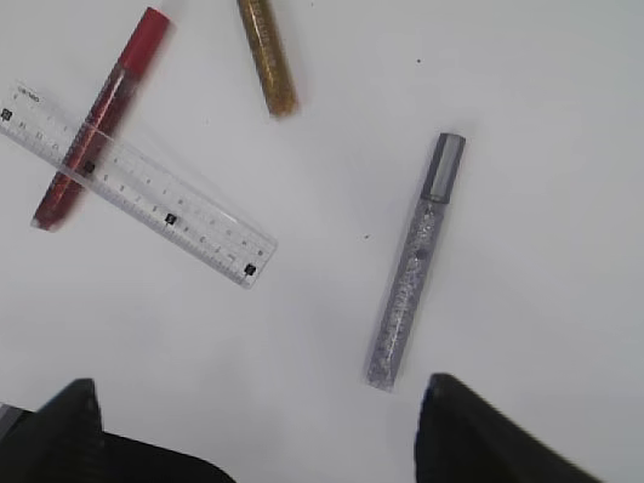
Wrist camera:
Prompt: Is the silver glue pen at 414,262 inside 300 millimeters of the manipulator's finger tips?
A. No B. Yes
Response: B.

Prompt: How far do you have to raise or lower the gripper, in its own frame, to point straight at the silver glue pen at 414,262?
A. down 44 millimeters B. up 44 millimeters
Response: A.

